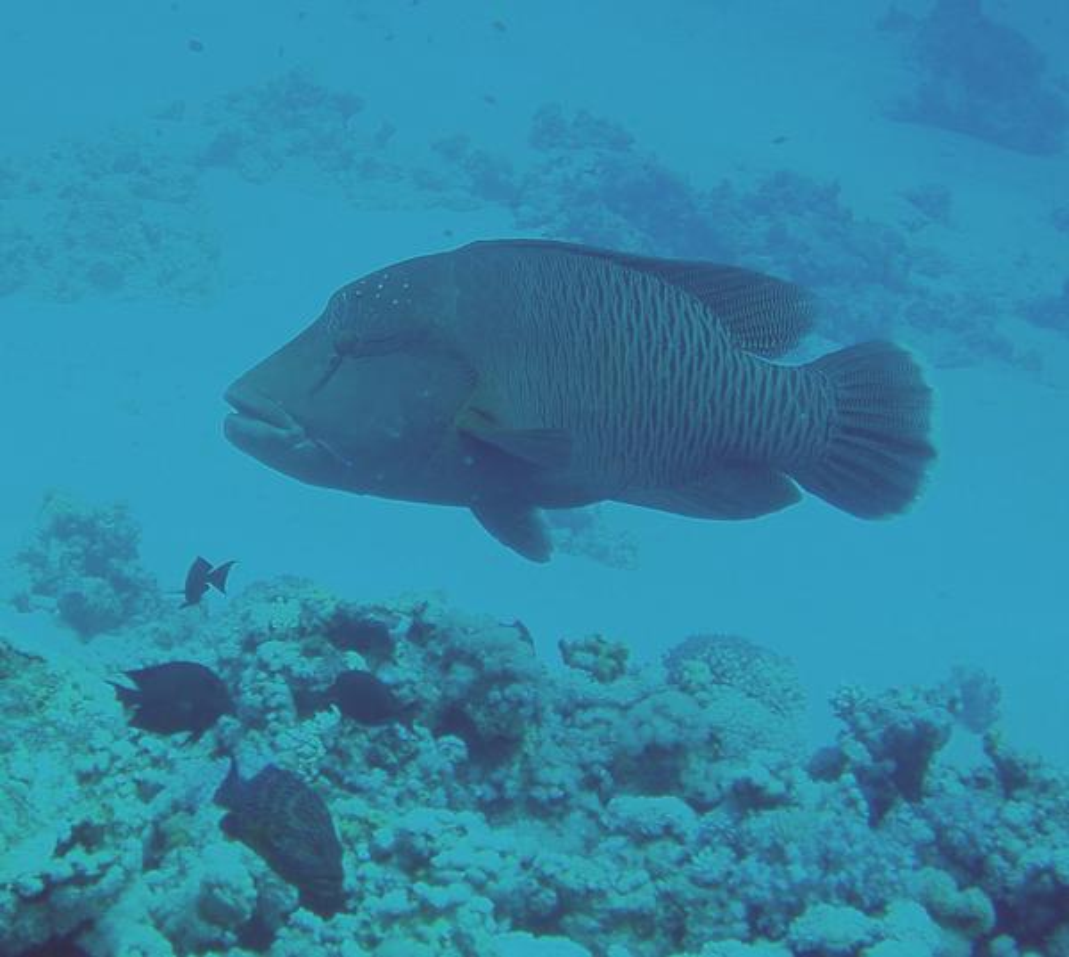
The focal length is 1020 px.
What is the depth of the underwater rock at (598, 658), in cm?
466.8
